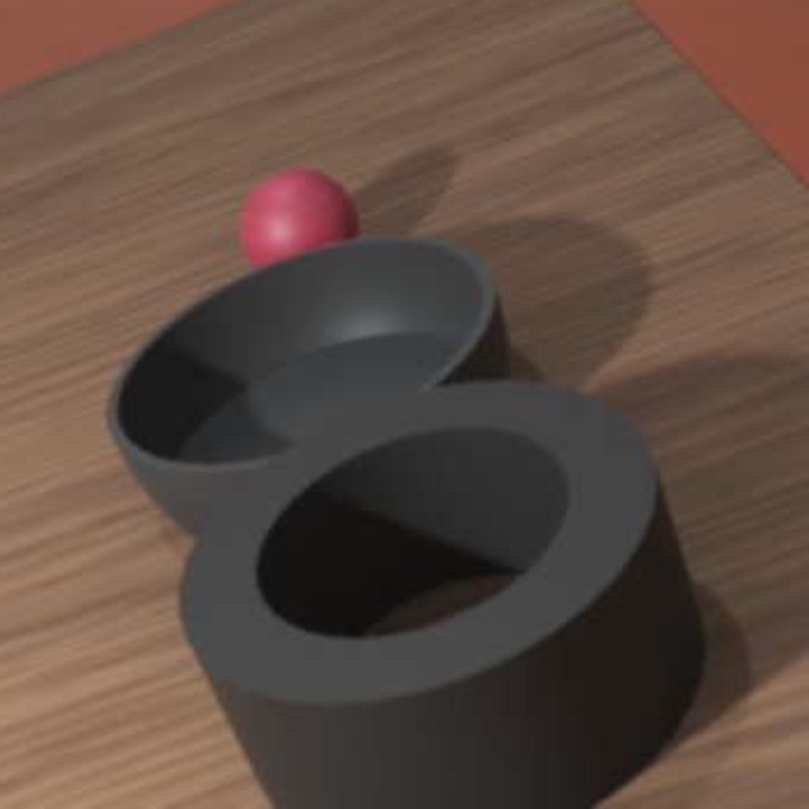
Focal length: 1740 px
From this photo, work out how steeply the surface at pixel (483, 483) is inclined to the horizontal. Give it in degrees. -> 90°
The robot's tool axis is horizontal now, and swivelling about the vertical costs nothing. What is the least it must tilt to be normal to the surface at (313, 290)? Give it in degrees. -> 6°
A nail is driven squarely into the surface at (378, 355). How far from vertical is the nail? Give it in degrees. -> 0°
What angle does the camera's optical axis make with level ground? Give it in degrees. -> 31°
